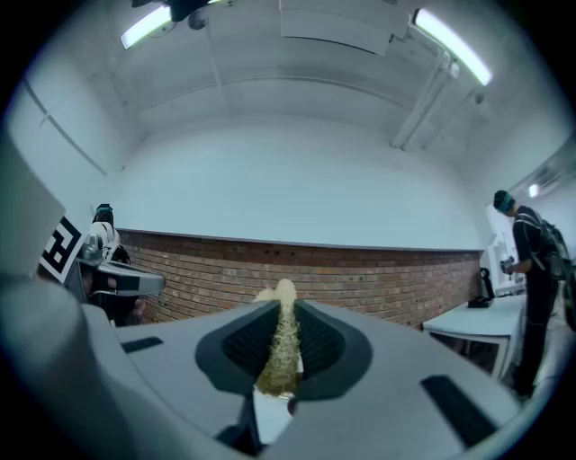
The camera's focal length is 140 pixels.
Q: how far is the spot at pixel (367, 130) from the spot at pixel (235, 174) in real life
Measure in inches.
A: 69.7
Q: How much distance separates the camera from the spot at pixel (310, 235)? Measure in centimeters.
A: 89.5
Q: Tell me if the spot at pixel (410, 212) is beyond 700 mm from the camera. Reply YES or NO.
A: YES.
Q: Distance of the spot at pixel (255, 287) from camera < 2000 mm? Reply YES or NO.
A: YES.
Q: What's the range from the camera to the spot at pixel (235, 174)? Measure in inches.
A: 41.4
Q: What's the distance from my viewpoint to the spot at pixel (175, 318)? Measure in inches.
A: 30.1
